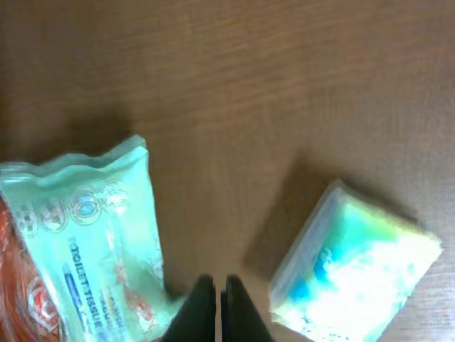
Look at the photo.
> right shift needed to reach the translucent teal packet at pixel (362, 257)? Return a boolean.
True
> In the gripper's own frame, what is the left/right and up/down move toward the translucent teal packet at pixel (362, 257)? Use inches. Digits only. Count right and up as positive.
(2.6, -1.0)
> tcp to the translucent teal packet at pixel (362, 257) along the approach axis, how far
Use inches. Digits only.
1.8
